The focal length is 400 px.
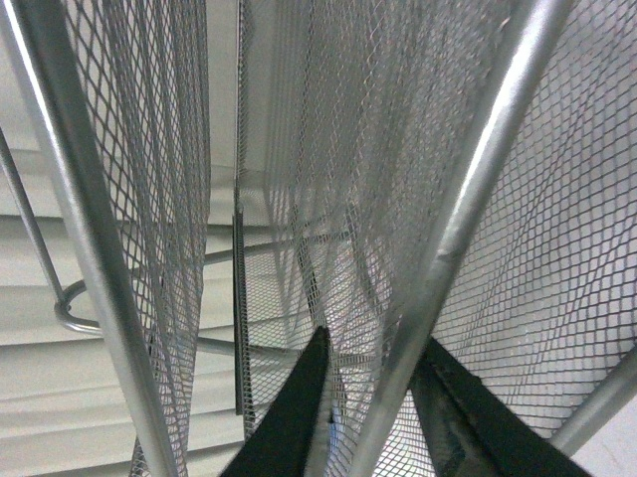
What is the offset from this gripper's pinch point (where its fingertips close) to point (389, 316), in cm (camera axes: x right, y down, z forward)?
(0.7, -0.7, -1.9)

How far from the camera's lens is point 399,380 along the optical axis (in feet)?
0.268

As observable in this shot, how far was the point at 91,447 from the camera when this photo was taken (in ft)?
1.954

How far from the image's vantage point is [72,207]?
6.3 centimetres

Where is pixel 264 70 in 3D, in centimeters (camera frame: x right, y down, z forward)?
(-4.5, -14.2, 32.4)

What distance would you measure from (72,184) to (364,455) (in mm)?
85

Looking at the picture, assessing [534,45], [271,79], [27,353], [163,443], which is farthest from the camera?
[27,353]

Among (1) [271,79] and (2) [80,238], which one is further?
(1) [271,79]

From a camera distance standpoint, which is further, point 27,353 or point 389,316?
point 27,353

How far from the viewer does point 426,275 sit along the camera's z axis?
7.1 centimetres

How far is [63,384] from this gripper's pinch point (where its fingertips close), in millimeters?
538

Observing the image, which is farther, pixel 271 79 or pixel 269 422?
pixel 271 79

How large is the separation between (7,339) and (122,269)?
1.589ft

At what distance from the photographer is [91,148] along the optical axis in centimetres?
6.3

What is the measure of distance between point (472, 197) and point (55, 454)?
2.421 ft

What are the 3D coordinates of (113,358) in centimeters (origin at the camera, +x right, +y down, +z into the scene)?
(-4.2, 2.4, 8.1)

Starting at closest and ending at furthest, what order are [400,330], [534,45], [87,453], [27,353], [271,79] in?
[534,45] → [400,330] → [271,79] → [27,353] → [87,453]

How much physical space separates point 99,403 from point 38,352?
0.409 feet

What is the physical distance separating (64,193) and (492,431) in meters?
0.079

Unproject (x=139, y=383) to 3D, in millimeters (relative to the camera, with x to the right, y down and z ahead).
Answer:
(-39, 30, 85)

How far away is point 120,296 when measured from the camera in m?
0.073

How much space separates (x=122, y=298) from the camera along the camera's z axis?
0.240 ft

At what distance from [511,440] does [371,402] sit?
0.104 feet

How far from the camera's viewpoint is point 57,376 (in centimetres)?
48.6

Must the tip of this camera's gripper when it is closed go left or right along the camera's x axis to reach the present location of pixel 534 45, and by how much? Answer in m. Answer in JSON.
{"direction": "right", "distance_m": 0.023}

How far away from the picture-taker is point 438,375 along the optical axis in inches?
2.95

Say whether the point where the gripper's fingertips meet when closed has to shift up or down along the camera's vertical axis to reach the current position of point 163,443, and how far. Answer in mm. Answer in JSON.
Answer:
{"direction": "down", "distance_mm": 29}
